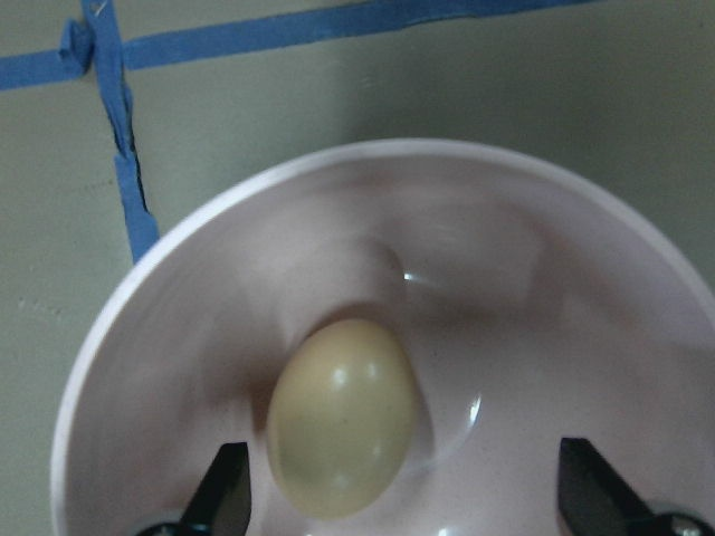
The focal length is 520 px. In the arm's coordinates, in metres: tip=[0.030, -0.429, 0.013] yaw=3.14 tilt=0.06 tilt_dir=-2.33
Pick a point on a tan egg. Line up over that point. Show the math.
Tan egg: at (341, 413)
Where the gripper would land: (400, 455)
Error right in the image ≈ -0.018 m
Error up in the image ≈ 0.019 m
Image right, in the arm's axes = (cos(yaw), sin(yaw)) = (cos(3.14), sin(3.14)) = (-1.000, 0.002)
Image up, in the arm's axes = (-sin(yaw), cos(yaw)) = (-0.002, -1.000)
Move = error right × image right + error up × image up = -0.018 × (-1.000, 0.002) + 0.019 × (-0.002, -1.000) = (0.018, -0.019) m
New position = tip + move = (0.030, -0.429) + (0.018, -0.019) = (0.048, -0.448) m
Length of the move = √(0.018² + (-0.019)²) = 0.026 m
Lined up to begin with (within 0.02 m)? 0.026 ≥ 0.02, so no
